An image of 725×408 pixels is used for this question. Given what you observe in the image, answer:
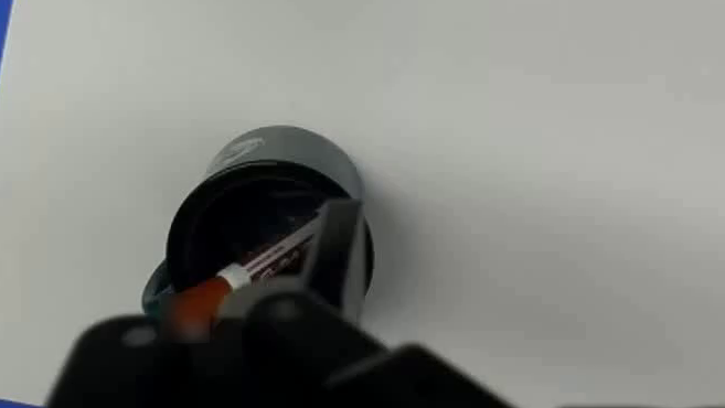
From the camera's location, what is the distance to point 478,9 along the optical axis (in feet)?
1.524

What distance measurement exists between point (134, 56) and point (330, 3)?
11.7 centimetres

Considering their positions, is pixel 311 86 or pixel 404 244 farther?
pixel 404 244

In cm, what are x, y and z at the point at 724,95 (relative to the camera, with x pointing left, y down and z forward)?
(-22.5, -6.7, 48.5)

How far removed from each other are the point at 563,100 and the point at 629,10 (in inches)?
2.62

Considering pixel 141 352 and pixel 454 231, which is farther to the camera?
pixel 454 231

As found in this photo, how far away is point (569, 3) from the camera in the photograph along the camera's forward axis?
46.4 centimetres

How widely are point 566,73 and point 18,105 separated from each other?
0.321m

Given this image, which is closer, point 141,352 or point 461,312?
point 141,352

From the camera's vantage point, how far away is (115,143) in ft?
1.598

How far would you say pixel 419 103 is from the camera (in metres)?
0.483

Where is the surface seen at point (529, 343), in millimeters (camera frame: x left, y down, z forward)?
(-111, 92, 538)

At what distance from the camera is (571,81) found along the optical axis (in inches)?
18.89

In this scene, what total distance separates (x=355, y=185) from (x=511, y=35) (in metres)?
0.131

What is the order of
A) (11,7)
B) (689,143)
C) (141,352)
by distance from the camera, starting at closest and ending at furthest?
(141,352) → (11,7) → (689,143)

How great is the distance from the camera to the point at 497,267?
1.705ft

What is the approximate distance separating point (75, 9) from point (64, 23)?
0.034ft

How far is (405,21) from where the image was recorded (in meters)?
0.466

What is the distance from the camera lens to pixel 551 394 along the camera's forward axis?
0.552m

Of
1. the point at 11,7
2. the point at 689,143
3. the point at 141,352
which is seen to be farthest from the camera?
the point at 689,143

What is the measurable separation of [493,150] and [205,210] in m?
0.184

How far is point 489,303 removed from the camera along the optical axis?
1.731ft

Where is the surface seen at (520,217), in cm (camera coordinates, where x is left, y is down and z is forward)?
(-10.0, 0.9, 50.9)
